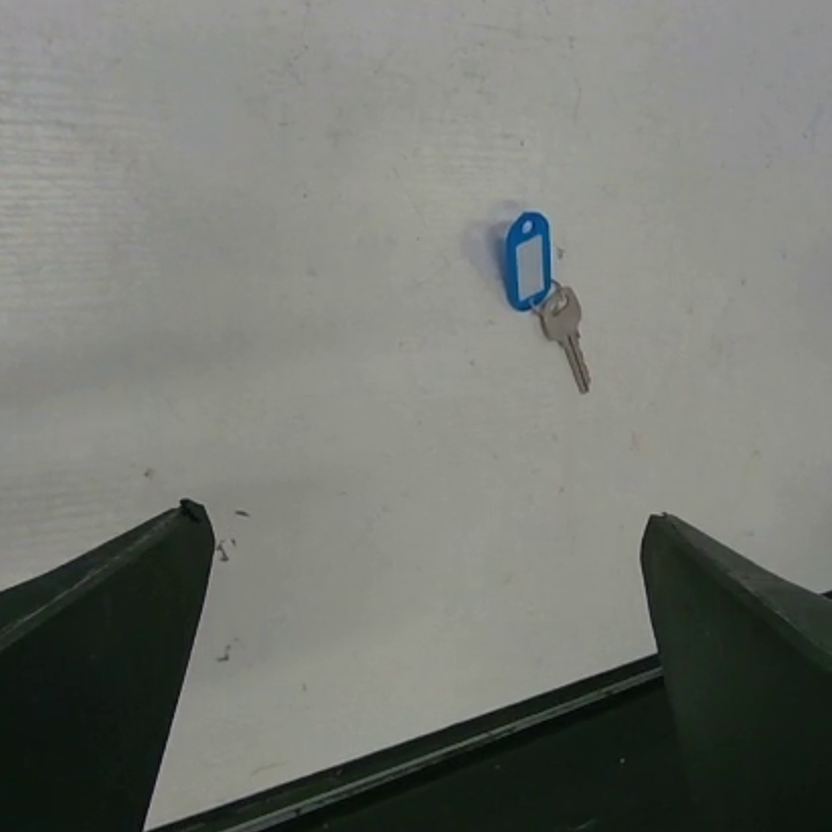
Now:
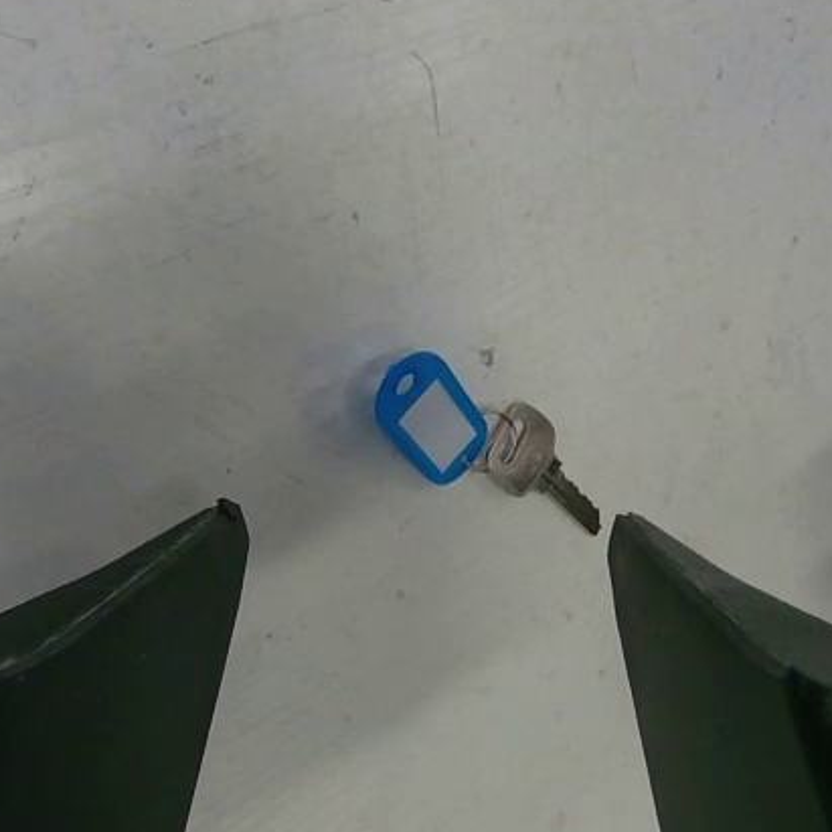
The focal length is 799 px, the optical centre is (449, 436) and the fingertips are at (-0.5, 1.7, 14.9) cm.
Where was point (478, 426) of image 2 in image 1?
[546, 284]
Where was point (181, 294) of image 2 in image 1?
[431, 137]
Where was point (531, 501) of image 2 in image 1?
[556, 350]
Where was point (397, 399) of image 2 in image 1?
[520, 234]
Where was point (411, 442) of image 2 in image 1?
[514, 268]
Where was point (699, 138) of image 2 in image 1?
[704, 192]
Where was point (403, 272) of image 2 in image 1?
[534, 183]
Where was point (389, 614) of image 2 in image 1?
[463, 372]
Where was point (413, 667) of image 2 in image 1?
[464, 414]
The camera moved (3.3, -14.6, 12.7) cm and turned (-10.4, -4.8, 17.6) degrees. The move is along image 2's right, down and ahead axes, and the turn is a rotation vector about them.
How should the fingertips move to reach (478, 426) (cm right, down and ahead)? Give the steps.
Match in image 1: (546, 284)
Lens distortion: small
With the camera's turn undone = (546, 284) rotated by (10.4, 4.8, -17.6) degrees = (544, 91)
Parallax in y = 91 - 426 = -335 px
Pixels from centre = 91 - 436 = -345 px
Depth = (focal length × move down - pixels from centre × move ahead) / parallax = (799 × (-14.6) - (-345) × 12.7) / (-335) = (-11665.4 - (-4381.5)) / (-335) = -7283.9 / (-335) = 21.7 cm
Right of the camera = (x - centre x) × depth / focal length = (478 - 449) × 21.7 / 799 = 0.8 cm
Down from the camera = (y - centre y) × depth / focal length = (426 - 436) × 21.7 / 799 = -0.3 cm
Offset = (right, down, depth) - fingertips = (0.8, -0.3, 21.7) - (-0.5, 1.7, 14.9) = (1.3, -2.0, 6.8) cm
Would closing now pinch that exact spot? no
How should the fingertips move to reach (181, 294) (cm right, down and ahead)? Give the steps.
Match in image 1: (431, 137)
Lens distortion: small
With the camera's turn undone = (431, 137) rotated by (10.4, 4.8, -17.6) degrees = (378, -27)
Parallax in y = -27 - 294 = -321 px
Pixels from centre = -27 - 436 = -463 px
Depth = (focal length × move down - pixels from centre × move ahead) / parallax = (799 × (-14.6) - (-463) × 12.7) / (-321) = (-11665.4 - (-5880.1)) / (-321) = -5785.3 / (-321) = 18.0 cm
Right of the camera = (x - centre x) × depth / focal length = (181 - 449) × 18.0 / 799 = -6.0 cm
Down from the camera = (y - centre y) × depth / focal length = (294 - 436) × 18.0 / 799 = -3.2 cm
Offset = (right, down, depth) - fingertips = (-6.0, -3.2, 18.0) - (-0.5, 1.7, 14.9) = (-5.5, -4.9, 3.1) cm
Would closing now pinch that exact spot? no
